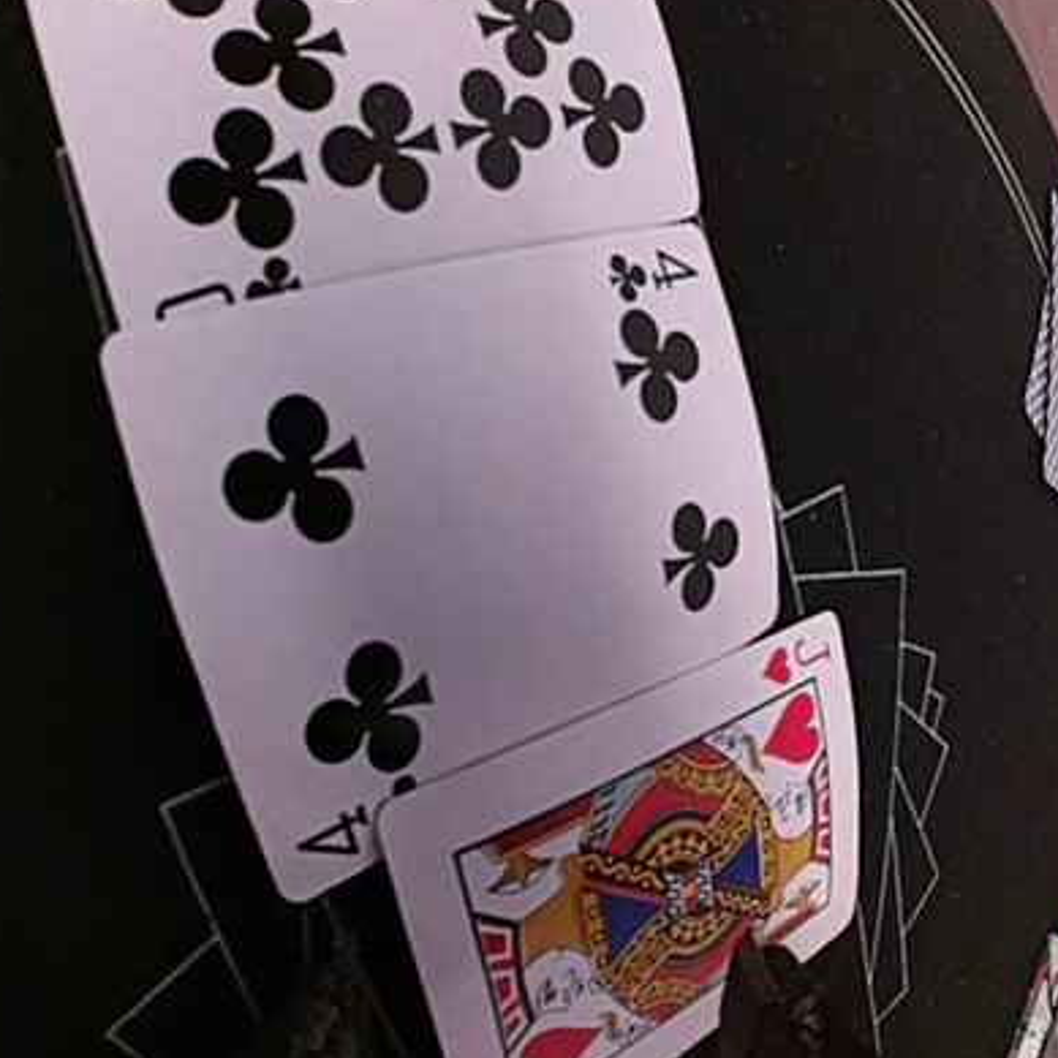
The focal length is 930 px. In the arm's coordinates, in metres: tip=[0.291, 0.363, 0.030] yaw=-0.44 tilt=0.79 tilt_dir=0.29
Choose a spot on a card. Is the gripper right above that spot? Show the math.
Card: at (583, 879)
Where the gripper would land: (487, 956)
Gap right in the image ≈ 0.015 m
Gap up in the image ≈ 0.007 m
Image right, in the arm's axes = (cos(yaw), sin(yaw)) = (cos(-0.44), sin(-0.44)) = (0.905, -0.426)
Image up, in the arm's axes = (-sin(yaw), cos(yaw)) = (0.426, 0.905)
Move = gap right × image right + gap up × image up = 0.015 × (0.905, -0.426) + 0.007 × (0.426, 0.905) = (0.017, 0.000) m
New position = tip + move = (0.291, 0.363) + (0.017, 0.000) = (0.308, 0.363) m
Distance to move = √(0.017² + 0.000²) = 0.017 m
Lined up (within 0.02 m)? 0.017 < 0.02, so yes
